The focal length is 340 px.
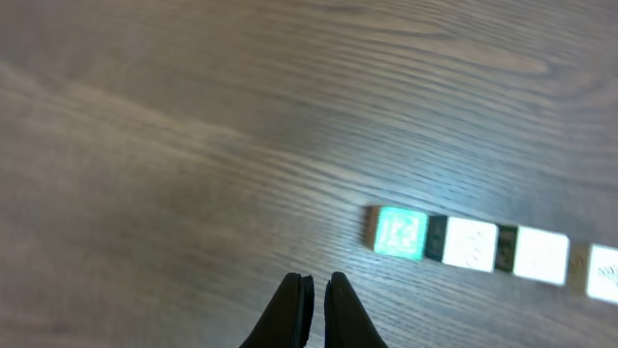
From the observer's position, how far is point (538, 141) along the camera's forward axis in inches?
9.58

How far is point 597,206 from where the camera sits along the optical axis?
0.238 m

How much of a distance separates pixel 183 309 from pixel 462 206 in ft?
0.686

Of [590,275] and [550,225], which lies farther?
[550,225]

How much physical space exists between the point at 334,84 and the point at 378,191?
0.085m

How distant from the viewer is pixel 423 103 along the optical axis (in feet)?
0.811

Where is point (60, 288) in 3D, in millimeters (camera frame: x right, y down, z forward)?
(-175, 81, 233)

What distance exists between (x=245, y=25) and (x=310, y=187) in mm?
134

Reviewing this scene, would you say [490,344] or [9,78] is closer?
[490,344]

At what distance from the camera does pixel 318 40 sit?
0.831 ft

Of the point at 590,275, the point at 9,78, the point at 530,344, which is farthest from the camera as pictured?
the point at 9,78

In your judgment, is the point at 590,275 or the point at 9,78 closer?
the point at 590,275

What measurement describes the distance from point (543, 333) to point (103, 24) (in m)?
0.392

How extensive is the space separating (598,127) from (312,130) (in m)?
0.211

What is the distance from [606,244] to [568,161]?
0.062m

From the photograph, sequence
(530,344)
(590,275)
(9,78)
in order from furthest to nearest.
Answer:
(9,78) → (530,344) → (590,275)

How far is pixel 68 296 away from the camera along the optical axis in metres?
0.232

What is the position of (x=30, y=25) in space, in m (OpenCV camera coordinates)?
(-0.216, -0.115, 0.256)

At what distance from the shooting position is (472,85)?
0.249 m

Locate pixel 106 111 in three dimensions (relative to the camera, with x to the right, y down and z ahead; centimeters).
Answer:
(-15.1, -4.7, 24.8)

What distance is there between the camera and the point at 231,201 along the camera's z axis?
0.785 feet

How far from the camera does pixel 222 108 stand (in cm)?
24.7

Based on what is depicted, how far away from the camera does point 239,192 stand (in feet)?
0.787
